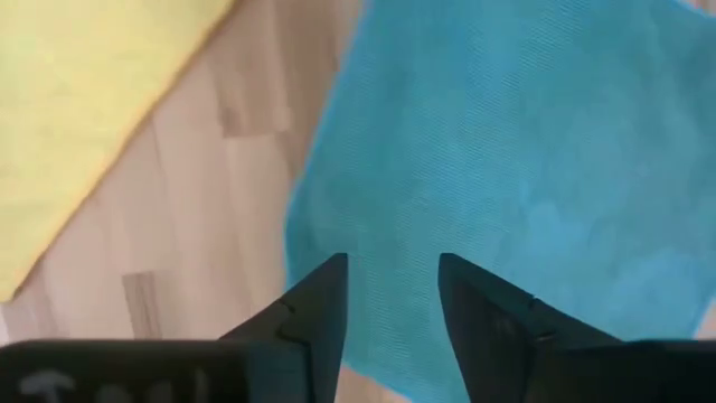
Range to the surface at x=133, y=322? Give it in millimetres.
250
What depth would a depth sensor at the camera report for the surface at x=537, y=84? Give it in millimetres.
221
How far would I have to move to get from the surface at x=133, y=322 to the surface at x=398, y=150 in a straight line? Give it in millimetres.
216
